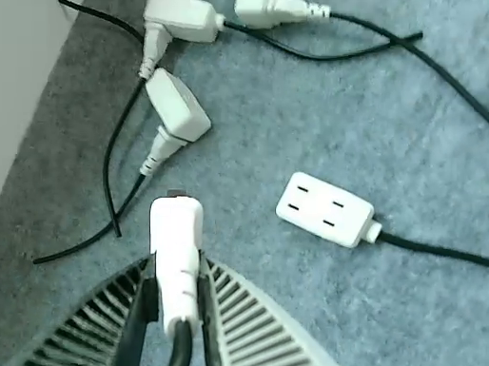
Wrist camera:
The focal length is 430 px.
How far off is the grey-carpeted desk near <413, 337> from whoever took this picture? I need it in inches. -> 9.3 inches.
I'm curious how wide the outlet socket near <325, 210> is. I need it in inches. -> 1.2 inches.
So how long's the outlet socket near <325, 210>? I need it in inches. -> 2.2 inches.
what is distance of the outlet socket near <325, 210> to the camera
I need it in inches. -> 9.7 inches.
